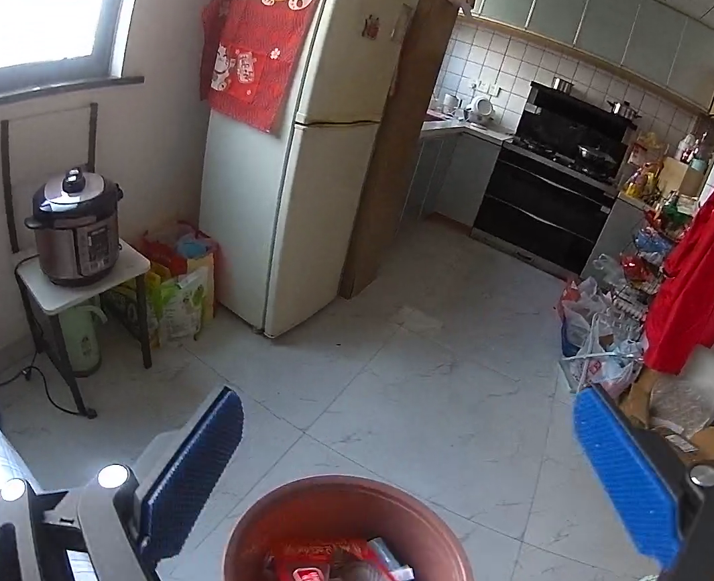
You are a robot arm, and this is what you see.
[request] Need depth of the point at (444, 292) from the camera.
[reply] 2.27 m
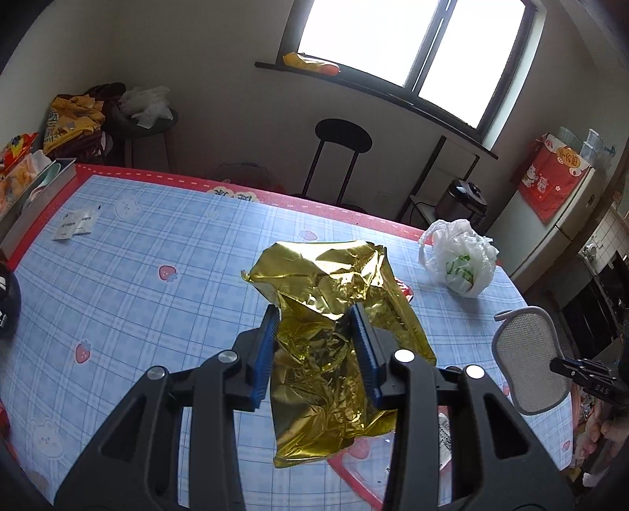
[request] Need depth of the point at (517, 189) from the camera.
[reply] 1.32 m
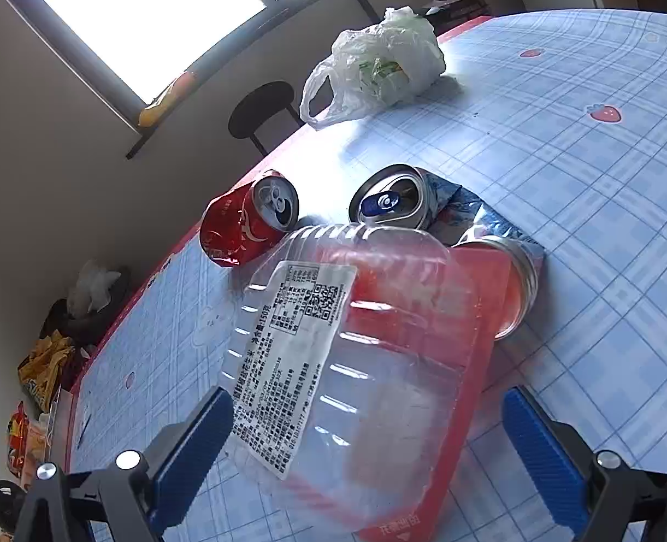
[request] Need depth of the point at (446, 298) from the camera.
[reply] 0.12 m
